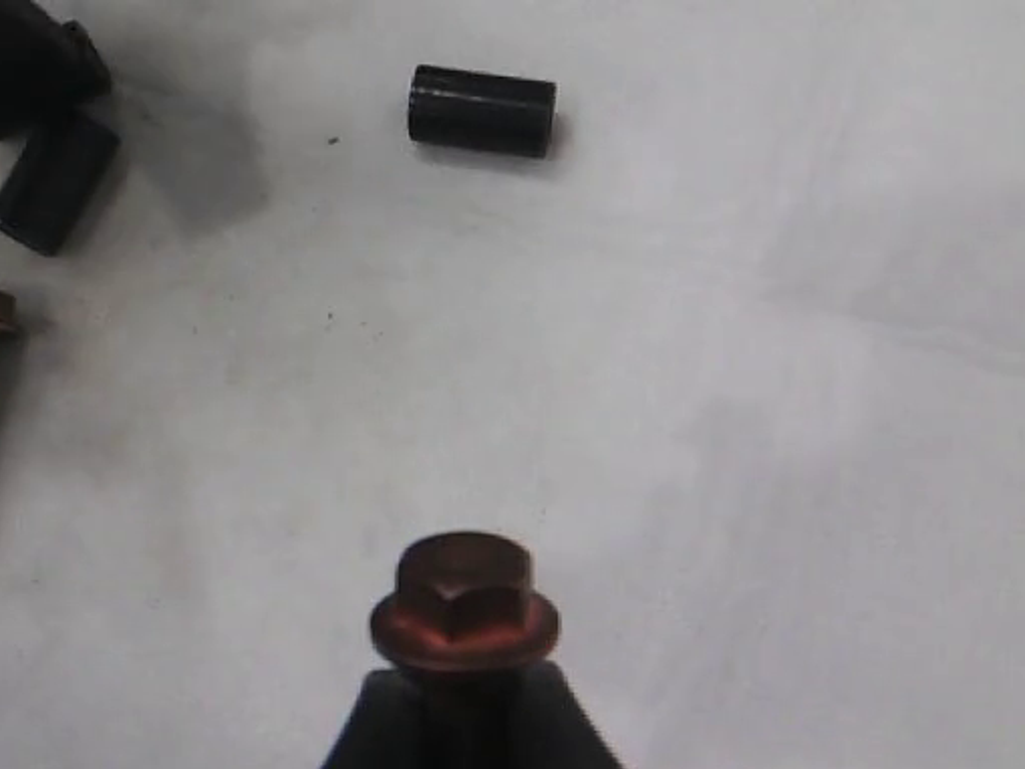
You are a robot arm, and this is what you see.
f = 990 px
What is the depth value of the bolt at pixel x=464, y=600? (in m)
About 0.091 m from the camera.
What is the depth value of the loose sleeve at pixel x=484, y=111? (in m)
About 0.225 m from the camera.
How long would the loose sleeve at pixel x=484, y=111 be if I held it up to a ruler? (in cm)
I'd guess 3.3 cm.
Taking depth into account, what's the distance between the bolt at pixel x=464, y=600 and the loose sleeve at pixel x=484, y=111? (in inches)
roughly 6.4 in
